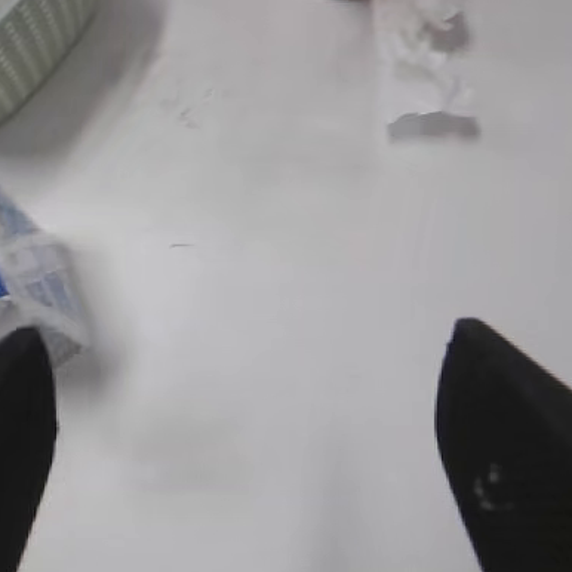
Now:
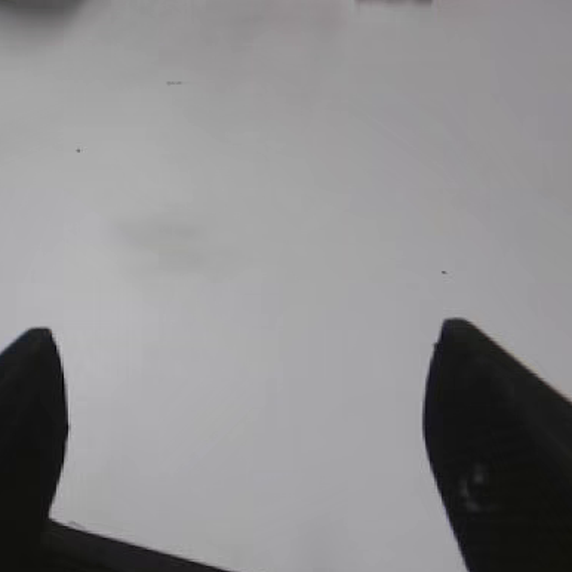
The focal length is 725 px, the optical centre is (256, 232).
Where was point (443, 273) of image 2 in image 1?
hidden
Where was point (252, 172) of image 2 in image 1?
[265, 365]
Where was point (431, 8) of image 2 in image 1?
[478, 141]
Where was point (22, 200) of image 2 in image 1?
hidden
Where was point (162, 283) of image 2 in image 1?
[160, 510]
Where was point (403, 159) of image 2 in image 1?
hidden
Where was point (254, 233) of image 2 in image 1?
[266, 445]
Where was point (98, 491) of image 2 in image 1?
out of view
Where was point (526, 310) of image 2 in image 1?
out of view
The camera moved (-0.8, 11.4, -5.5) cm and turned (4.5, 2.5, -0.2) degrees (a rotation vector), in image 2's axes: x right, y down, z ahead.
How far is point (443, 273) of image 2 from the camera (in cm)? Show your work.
In image 1: hidden, so can't triangulate
Depth ≈ 34.8 cm
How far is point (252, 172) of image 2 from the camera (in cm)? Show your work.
In image 1: (265, 365)
Lens distortion: small
With the camera's turn undone = (265, 365) rotated by (-4.5, -2.5, 0.2) degrees = (233, 425)
Parallax in y = 425 − 172 = 253 px
Pixels from centre = 425 − 232 = 193 px
Depth = (focal length × move down − pixels from centre × move ahead) / parallax = (725 × 11.4 − 193 × (-5.5)) / 253 = (8265 − (-1061.5)) / 253 = 9326.5 / 253 = 36.9 cm
